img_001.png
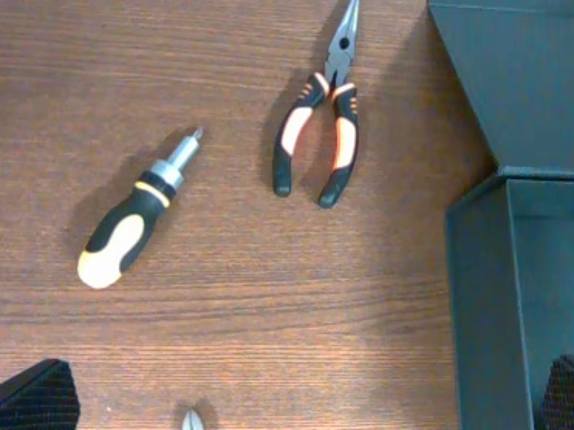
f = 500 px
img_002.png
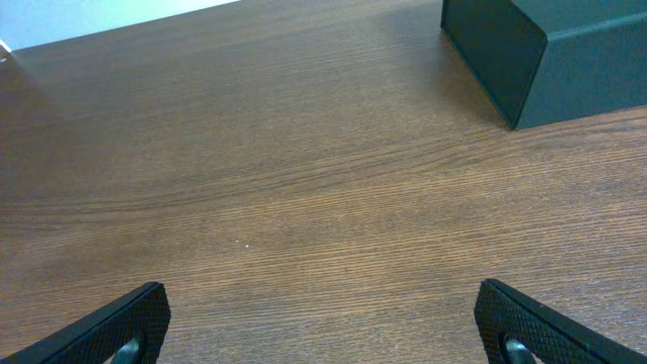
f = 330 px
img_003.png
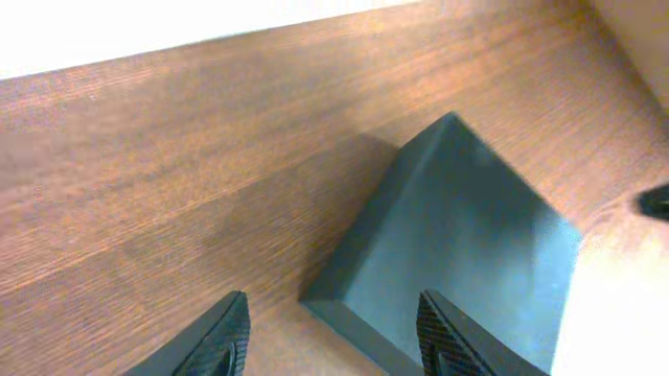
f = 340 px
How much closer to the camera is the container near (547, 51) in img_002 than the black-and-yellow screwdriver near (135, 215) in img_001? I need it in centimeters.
8.2 cm
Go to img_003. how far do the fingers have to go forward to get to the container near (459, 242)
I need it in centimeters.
14.5 cm
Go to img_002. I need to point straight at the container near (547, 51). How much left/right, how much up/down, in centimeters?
14.8 cm to the right and 5.6 cm up
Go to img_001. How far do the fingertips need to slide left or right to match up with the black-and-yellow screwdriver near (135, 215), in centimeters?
10.4 cm to the left
